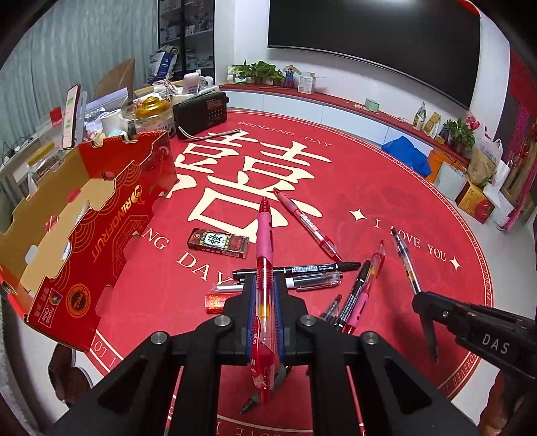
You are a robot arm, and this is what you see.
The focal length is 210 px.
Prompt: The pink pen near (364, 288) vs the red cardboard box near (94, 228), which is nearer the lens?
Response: red cardboard box

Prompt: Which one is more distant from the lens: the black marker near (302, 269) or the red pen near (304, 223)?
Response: red pen

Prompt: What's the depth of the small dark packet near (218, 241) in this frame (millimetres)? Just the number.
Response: 222

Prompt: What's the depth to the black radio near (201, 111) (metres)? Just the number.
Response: 0.422

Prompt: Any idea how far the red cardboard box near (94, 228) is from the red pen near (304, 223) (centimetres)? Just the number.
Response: 23.7

